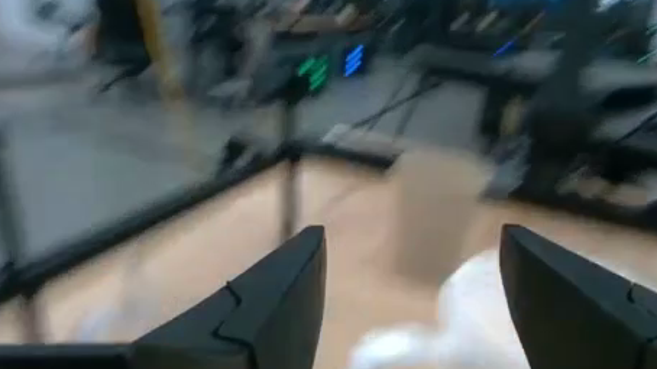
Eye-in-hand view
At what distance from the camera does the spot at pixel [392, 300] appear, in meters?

0.320

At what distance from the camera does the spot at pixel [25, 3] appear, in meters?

4.727

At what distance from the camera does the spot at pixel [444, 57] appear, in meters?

1.081

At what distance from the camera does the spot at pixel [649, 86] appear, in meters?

1.093

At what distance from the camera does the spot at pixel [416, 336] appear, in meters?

0.157

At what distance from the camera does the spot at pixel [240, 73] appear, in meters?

4.348

